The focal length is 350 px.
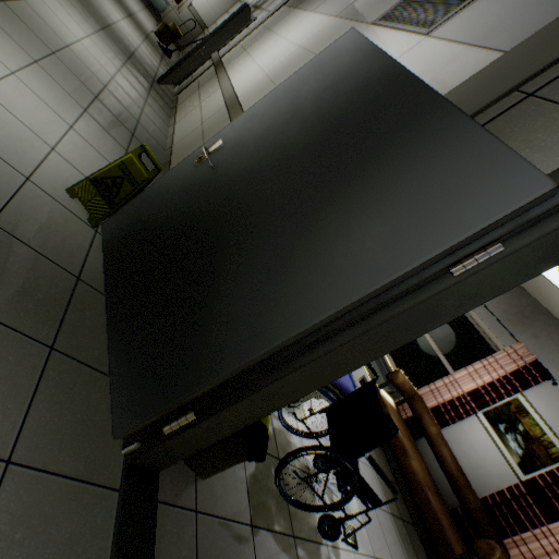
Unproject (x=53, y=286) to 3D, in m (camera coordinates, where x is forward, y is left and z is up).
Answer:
(1.79, 1.19, -0.03)

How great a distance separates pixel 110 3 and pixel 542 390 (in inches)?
387

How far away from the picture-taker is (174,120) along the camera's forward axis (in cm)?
530

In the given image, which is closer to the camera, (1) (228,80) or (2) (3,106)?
(2) (3,106)

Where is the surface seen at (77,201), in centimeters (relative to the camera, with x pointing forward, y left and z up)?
(232, 140, 55)

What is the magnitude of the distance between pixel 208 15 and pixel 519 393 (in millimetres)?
12725

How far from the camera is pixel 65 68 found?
321 cm

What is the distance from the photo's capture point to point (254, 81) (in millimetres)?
4154

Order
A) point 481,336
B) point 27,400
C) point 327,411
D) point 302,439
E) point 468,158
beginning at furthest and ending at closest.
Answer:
1. point 481,336
2. point 302,439
3. point 327,411
4. point 27,400
5. point 468,158

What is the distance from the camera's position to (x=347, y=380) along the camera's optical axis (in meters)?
3.57

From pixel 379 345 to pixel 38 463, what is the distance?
1.38 metres

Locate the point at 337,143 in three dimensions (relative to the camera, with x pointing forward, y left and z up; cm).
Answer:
(164, -27, 66)

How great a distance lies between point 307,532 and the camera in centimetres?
272

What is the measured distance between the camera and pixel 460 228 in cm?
124

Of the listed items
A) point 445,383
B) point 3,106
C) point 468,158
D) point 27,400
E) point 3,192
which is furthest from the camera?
point 445,383

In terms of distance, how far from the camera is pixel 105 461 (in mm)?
1574

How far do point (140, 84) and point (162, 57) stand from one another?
12.2 feet

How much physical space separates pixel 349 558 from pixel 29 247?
10.9ft

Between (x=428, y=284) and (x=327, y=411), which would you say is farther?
(x=327, y=411)

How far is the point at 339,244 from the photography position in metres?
1.44

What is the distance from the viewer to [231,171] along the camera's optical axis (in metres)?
1.93

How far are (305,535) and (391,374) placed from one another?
3.02 meters

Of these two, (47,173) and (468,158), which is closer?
(468,158)
